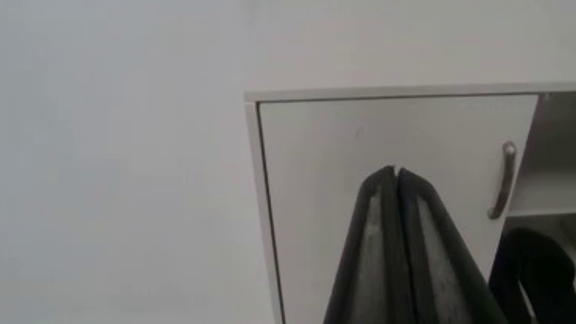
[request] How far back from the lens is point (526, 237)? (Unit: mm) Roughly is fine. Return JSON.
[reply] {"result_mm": 790}
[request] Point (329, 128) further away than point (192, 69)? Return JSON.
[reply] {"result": false}
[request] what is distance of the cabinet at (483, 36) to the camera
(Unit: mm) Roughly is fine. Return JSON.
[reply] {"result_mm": 479}
